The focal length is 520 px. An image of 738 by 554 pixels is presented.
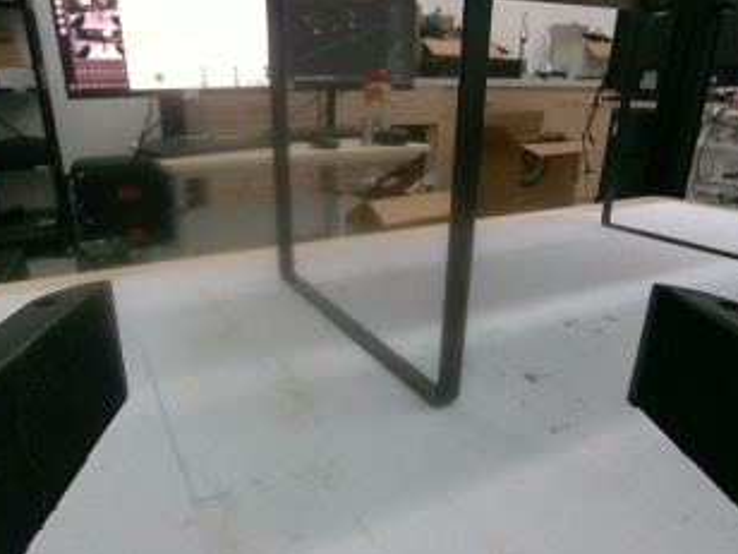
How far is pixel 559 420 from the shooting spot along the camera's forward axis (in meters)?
0.233

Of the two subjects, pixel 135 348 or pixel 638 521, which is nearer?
pixel 638 521

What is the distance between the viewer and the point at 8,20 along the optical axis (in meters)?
2.383

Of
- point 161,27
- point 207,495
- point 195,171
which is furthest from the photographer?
point 161,27

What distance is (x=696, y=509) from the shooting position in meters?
0.187

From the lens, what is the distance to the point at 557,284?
394 mm

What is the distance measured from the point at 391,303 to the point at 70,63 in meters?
1.433

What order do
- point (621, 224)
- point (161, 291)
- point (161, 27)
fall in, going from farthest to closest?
point (161, 27) → point (621, 224) → point (161, 291)

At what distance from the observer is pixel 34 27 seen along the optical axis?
227.6 cm

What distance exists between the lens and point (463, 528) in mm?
174

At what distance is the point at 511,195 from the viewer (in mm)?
2814

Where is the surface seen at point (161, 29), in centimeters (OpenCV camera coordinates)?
(-59.2, -70.4, 143.8)

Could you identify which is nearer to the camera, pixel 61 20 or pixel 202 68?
pixel 61 20

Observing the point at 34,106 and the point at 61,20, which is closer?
the point at 61,20

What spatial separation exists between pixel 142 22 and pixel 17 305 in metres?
1.362

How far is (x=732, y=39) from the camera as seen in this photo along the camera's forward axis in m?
2.029

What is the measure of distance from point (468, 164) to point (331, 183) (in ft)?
0.597

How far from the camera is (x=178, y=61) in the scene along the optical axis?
1484 millimetres

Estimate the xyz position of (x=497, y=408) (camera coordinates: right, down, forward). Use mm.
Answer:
(57, 60, 240)

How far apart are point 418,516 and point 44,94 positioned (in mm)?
2851

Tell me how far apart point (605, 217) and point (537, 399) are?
37.0 centimetres

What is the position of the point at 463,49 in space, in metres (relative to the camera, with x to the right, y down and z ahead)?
(0.034, -0.083, 0.193)

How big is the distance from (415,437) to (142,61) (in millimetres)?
1547
